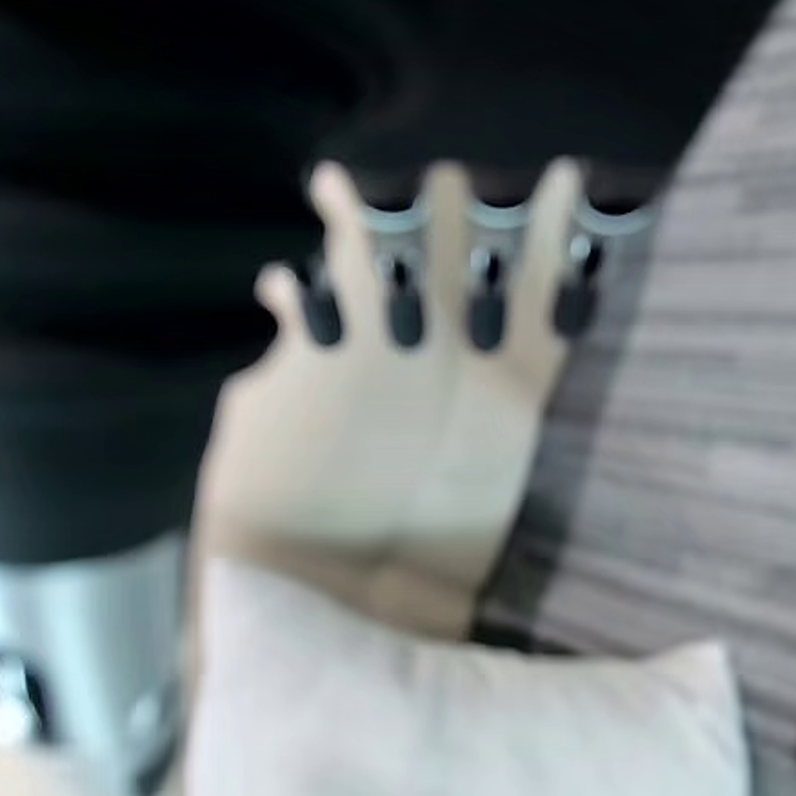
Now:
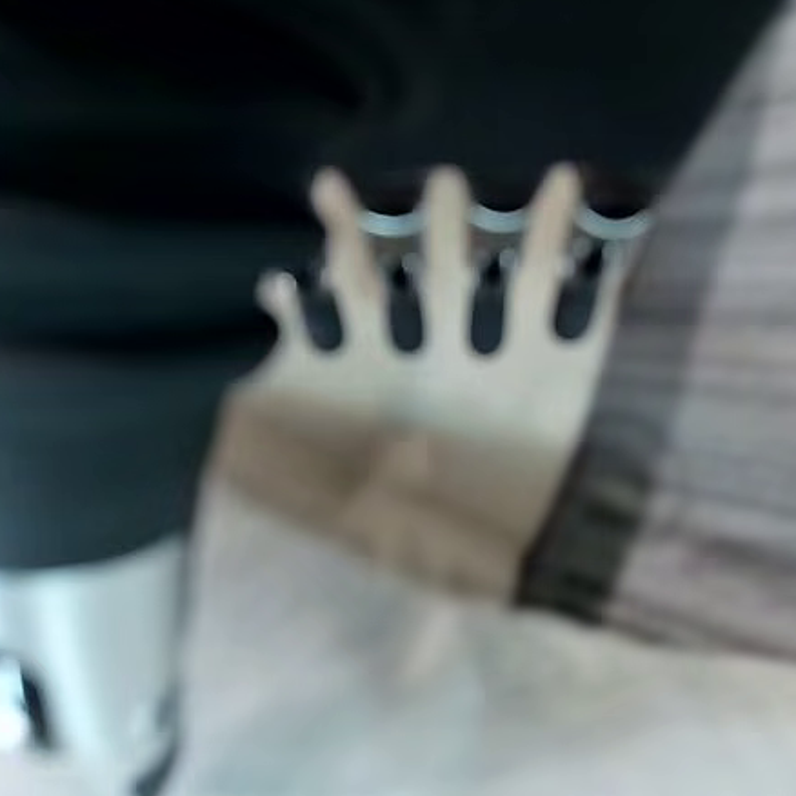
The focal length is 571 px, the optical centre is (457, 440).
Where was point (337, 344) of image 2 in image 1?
on the gripper
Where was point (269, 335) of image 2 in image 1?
on the gripper
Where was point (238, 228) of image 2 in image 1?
on the gripper
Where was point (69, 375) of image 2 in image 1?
on the gripper
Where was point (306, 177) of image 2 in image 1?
on the gripper
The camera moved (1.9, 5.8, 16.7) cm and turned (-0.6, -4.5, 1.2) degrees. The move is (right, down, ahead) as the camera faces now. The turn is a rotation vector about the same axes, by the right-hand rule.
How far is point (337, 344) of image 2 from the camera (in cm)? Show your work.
Same point in image 1: it moves with the camera, so can't triangulate
Depth ≈ 16.2 cm
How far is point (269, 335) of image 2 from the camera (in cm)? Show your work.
Same point in image 1: it moves with the camera, so can't triangulate
Depth ≈ 12.3 cm
